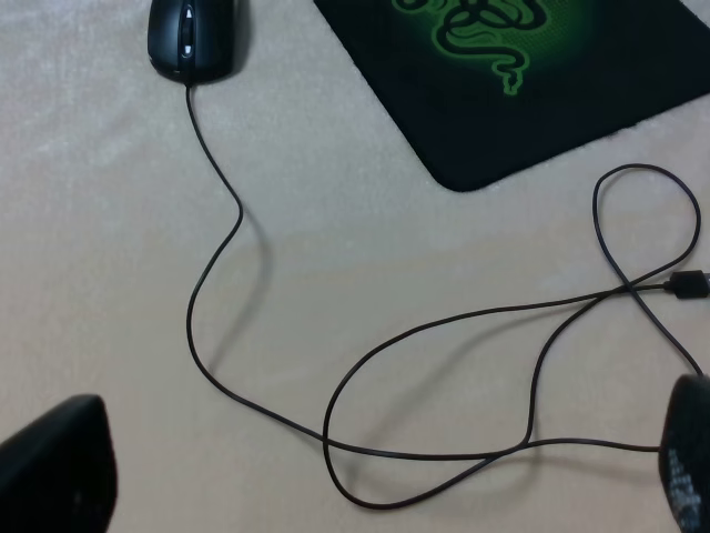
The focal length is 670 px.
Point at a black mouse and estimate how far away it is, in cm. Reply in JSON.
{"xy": [191, 32], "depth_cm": 45.5}
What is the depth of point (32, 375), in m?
0.354
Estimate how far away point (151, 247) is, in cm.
39.6
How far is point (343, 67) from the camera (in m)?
0.473
